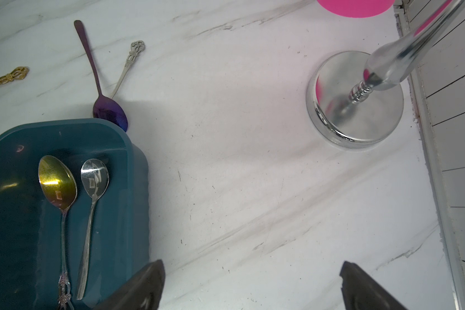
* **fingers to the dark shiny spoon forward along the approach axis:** 0.21 m
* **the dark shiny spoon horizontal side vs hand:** Left
